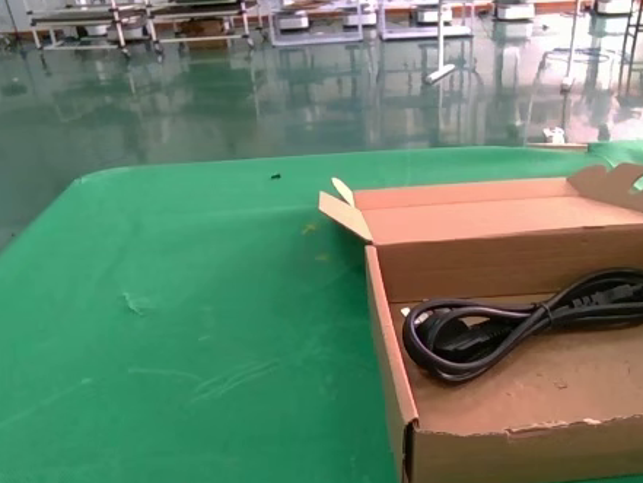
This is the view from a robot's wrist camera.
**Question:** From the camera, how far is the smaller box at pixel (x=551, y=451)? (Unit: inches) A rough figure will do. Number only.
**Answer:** 11

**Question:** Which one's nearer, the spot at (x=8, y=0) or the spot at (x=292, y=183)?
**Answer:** spot at (x=292, y=183)

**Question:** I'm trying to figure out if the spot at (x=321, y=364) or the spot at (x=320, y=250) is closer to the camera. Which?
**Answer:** spot at (x=321, y=364)

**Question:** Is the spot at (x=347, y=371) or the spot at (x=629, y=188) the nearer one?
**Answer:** spot at (x=347, y=371)

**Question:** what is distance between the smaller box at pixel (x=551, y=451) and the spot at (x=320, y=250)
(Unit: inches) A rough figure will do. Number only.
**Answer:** 13

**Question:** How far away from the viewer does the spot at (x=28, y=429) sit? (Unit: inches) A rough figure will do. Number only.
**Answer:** 14

